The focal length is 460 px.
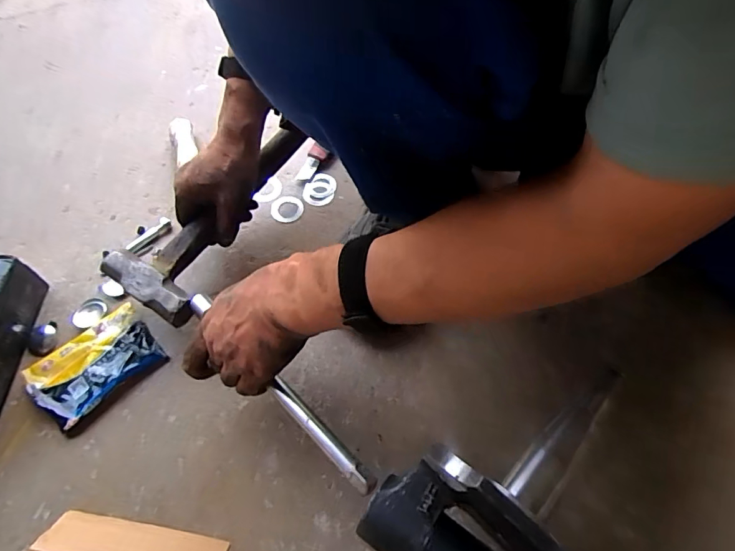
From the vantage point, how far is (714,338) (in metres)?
0.48

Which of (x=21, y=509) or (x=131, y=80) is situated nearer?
(x=21, y=509)

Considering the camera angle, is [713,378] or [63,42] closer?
[713,378]

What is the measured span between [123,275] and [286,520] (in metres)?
0.28

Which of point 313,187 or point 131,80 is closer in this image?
point 313,187

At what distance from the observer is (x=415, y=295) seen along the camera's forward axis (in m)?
0.27

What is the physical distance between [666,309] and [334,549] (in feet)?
1.35

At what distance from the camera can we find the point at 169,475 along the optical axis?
1.443 ft

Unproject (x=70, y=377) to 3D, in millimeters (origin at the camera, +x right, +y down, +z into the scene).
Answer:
(-300, 102, 471)

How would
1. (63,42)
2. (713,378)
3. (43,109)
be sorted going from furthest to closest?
1. (63,42)
2. (43,109)
3. (713,378)

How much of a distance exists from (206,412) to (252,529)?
0.381 ft

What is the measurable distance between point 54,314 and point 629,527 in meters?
0.61

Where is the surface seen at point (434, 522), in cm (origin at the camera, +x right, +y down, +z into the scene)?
(4.4, 15.8, 30.4)

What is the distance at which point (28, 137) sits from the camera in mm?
675

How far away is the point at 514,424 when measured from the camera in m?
0.46

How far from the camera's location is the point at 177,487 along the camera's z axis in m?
0.44

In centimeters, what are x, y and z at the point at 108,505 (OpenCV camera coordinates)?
(-23.6, 20.8, 43.0)

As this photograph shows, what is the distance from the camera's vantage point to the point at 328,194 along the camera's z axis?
1.958ft

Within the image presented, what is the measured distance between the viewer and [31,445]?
1.480 ft

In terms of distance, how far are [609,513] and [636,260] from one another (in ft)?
1.02

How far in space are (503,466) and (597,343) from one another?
0.16 metres

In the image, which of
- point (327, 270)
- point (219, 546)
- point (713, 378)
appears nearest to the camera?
point (327, 270)

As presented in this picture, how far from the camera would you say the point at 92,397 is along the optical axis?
1.513 feet
